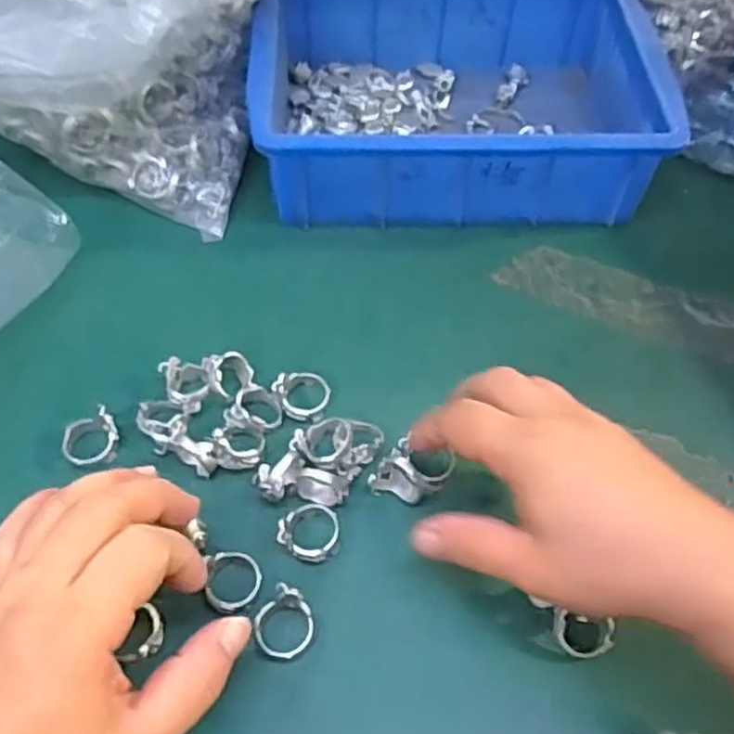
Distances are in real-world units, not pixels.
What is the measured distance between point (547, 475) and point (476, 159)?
0.215 meters

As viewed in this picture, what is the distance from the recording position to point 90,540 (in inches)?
10.19

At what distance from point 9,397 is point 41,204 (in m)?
0.104

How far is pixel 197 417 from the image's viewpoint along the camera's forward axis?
0.372m

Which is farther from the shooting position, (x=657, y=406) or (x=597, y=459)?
(x=657, y=406)

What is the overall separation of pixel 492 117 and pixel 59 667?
0.421m

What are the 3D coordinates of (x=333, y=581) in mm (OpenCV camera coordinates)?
(-15, 96, 331)

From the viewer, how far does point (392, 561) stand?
1.098 ft

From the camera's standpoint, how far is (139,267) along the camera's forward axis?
440mm

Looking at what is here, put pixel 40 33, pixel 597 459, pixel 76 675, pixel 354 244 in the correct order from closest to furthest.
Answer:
pixel 76 675, pixel 597 459, pixel 40 33, pixel 354 244

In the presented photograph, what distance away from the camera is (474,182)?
42.6cm

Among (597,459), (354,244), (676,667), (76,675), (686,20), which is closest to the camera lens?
(76,675)

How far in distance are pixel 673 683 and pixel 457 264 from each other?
0.800 ft

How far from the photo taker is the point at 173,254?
1.458 feet

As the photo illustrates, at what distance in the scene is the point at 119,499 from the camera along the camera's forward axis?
0.883 ft

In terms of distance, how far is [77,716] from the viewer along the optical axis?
22.9cm

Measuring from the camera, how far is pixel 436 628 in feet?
1.047

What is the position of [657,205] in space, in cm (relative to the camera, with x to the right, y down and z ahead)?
(18.1, -10.1, 45.6)

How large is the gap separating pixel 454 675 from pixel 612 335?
0.673 ft

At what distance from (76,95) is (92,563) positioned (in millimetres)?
278

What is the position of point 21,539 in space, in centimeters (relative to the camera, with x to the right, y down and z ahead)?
(-12.5, 6.3, 26.8)

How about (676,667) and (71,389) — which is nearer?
(676,667)

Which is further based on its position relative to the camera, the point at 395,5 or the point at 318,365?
the point at 395,5
